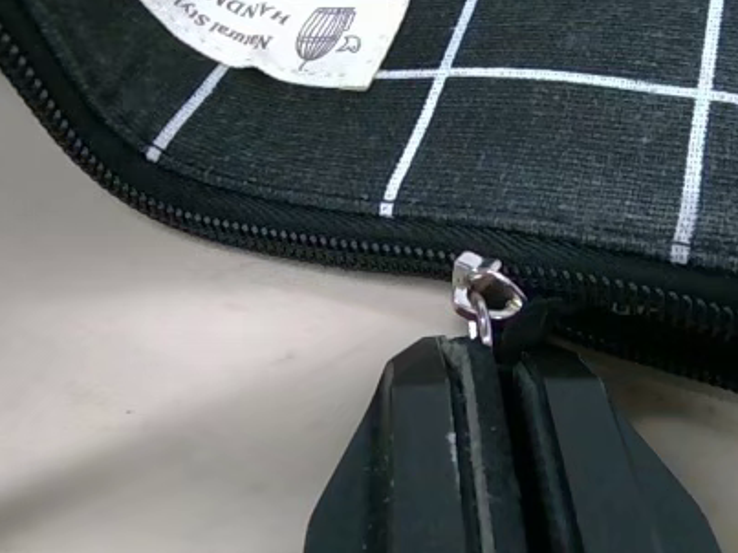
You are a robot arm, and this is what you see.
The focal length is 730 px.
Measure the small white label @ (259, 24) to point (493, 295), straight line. 66mm
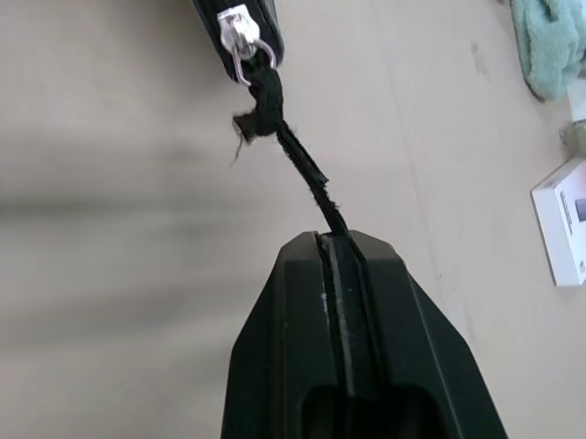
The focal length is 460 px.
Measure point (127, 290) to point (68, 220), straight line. 30mm
